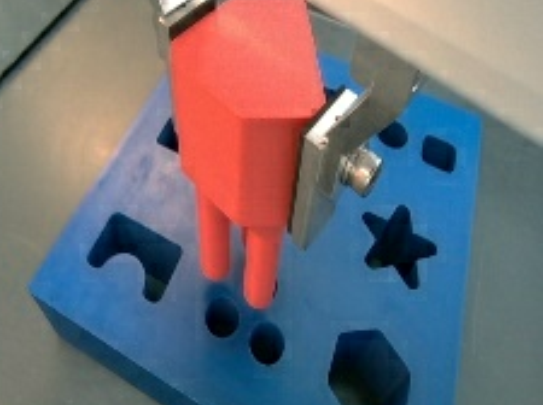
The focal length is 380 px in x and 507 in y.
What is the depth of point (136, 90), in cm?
35.6
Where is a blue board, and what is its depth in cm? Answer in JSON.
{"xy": [273, 398], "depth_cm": 18.8}
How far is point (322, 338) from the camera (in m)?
0.202
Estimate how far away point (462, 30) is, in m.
0.067
